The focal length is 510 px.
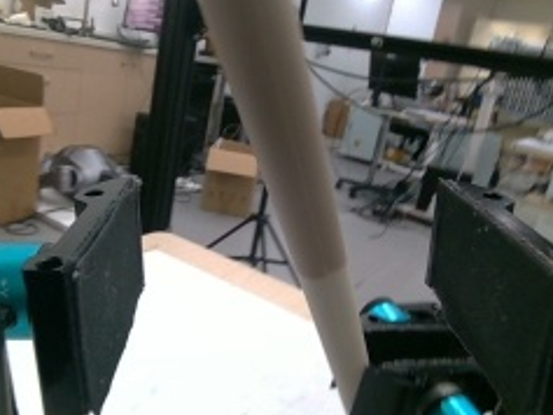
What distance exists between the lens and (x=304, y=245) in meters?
0.11

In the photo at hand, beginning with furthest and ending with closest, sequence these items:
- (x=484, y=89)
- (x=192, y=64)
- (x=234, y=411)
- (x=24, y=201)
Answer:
1. (x=484, y=89)
2. (x=24, y=201)
3. (x=192, y=64)
4. (x=234, y=411)

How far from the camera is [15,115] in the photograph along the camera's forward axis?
198.4 centimetres

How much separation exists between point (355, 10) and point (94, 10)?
2.83 m

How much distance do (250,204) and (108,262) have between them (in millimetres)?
2784

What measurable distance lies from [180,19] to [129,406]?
1.15m

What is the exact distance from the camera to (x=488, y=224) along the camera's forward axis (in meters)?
0.09

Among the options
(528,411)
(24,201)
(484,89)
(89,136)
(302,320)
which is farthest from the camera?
(484,89)

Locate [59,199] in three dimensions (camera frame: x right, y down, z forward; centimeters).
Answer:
(-108.0, -4.0, 243.9)

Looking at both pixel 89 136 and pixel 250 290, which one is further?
pixel 89 136

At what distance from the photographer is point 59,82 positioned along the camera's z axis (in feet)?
9.23

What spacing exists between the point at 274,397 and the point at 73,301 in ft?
1.26

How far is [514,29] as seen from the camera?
15.959 ft

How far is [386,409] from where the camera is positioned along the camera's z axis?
0.14 meters

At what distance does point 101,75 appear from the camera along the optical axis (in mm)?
3058

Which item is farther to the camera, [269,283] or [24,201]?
[24,201]

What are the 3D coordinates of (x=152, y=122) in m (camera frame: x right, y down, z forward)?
(-0.353, -0.242, 1.411)

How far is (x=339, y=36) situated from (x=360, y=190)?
9.757 feet

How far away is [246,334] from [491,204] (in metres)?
0.45

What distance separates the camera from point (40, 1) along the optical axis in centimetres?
269.6

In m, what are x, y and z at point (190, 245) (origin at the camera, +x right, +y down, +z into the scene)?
(-0.128, 0.056, 0.741)

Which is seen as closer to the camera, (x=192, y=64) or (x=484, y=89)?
(x=192, y=64)

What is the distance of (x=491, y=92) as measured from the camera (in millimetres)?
3861
